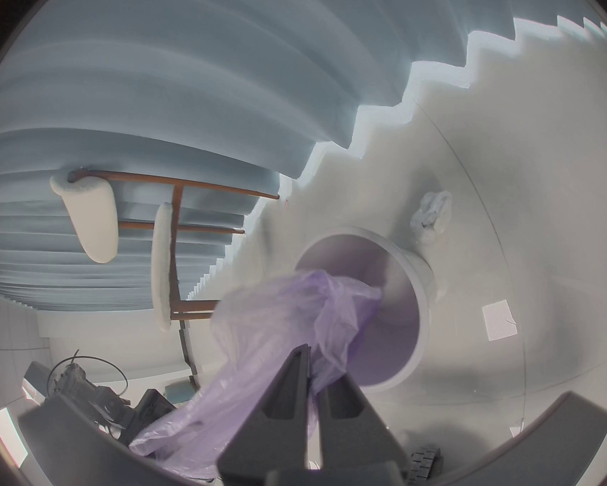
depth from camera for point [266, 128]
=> About 47.7cm
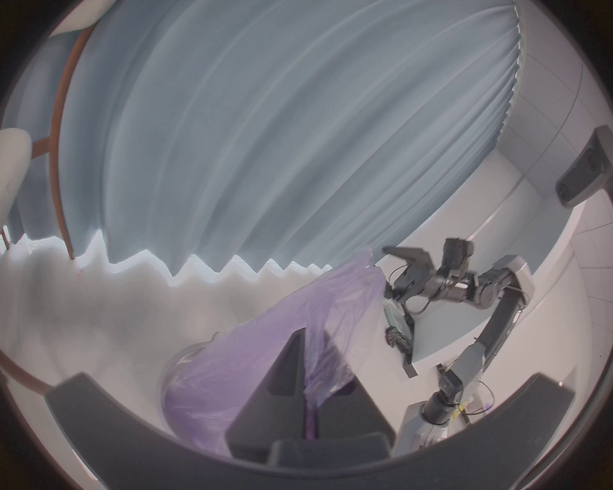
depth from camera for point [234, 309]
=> About 59.8cm
